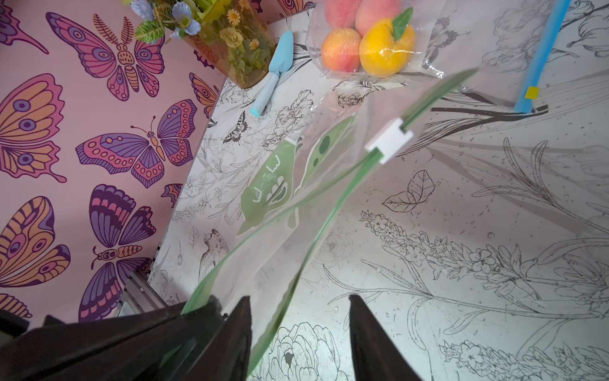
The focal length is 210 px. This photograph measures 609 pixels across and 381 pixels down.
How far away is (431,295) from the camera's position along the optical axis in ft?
0.774

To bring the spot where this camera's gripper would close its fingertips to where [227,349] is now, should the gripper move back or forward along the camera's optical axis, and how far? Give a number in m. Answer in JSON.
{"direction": "back", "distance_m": 0.028}

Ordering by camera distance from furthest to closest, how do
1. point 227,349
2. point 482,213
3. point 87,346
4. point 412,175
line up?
1. point 412,175
2. point 482,213
3. point 87,346
4. point 227,349

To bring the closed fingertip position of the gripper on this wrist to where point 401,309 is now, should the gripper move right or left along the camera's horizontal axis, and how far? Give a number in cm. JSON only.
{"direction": "right", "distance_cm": 11.8}

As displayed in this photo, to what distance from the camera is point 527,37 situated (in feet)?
0.854

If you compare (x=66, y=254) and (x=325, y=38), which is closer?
(x=325, y=38)

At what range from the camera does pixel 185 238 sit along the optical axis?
50.4 cm

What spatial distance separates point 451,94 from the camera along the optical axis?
287mm

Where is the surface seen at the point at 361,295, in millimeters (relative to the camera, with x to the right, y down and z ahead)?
(79, 128, 272)

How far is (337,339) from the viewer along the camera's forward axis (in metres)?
0.271

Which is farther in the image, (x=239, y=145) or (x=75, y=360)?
(x=239, y=145)

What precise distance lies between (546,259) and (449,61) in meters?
0.250

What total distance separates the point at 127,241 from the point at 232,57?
1.681 feet

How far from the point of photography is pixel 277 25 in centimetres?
56.5

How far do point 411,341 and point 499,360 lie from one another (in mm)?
72

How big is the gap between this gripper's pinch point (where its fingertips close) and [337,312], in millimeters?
218

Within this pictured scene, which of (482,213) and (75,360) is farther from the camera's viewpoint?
(482,213)

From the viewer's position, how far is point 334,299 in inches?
11.32

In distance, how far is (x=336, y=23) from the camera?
36.4 centimetres

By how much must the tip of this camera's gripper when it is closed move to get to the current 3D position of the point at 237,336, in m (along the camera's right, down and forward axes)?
(-0.022, -0.002, -0.021)

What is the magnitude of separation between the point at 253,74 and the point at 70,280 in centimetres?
61.0

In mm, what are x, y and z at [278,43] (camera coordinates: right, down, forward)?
(-48, -311, 497)

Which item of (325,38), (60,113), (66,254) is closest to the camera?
(325,38)

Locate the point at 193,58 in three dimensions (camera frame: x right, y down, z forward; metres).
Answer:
(-0.311, -0.354, 0.632)

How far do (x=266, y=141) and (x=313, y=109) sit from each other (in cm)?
11.7

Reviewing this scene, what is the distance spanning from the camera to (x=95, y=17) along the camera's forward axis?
0.459 metres

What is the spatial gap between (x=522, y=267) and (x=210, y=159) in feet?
1.887
